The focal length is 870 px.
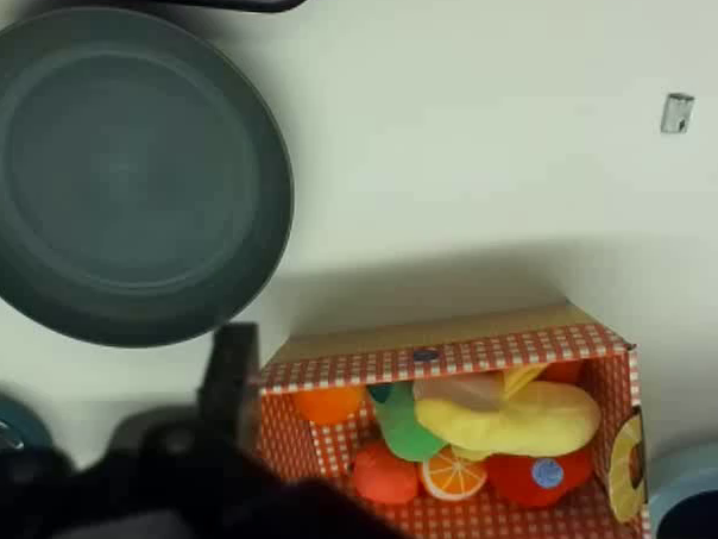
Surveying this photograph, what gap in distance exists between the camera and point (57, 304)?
24.97 inches

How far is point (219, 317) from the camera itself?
63.5 centimetres

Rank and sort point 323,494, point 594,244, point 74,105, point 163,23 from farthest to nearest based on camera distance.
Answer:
point 594,244
point 74,105
point 163,23
point 323,494

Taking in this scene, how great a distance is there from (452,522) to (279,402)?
161 mm

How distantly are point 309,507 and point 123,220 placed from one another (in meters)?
0.558

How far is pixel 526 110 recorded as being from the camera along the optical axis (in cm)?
58.7

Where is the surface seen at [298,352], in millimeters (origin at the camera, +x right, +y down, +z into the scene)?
(-44, 61, 637)

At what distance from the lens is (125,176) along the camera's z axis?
0.608 m

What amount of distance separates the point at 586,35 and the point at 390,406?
291 mm

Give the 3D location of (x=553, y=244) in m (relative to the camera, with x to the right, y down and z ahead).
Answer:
(0.139, -0.018, 0.634)

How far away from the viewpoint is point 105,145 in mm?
598

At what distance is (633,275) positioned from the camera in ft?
2.119

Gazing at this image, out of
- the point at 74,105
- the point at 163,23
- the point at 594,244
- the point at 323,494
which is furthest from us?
the point at 594,244

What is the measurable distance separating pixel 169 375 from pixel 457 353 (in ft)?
0.814

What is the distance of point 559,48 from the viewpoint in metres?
0.567

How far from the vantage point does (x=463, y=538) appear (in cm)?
65.7

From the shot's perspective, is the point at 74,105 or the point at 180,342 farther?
the point at 180,342

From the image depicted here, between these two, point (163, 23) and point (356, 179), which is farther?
point (356, 179)

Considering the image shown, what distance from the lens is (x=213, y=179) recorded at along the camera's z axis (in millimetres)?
607

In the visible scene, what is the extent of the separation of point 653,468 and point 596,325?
19.3cm

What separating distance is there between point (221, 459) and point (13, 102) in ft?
1.767

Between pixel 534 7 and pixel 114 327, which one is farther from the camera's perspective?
pixel 114 327

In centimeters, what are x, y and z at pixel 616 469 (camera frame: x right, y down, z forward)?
(17.1, 13.3, 59.6)
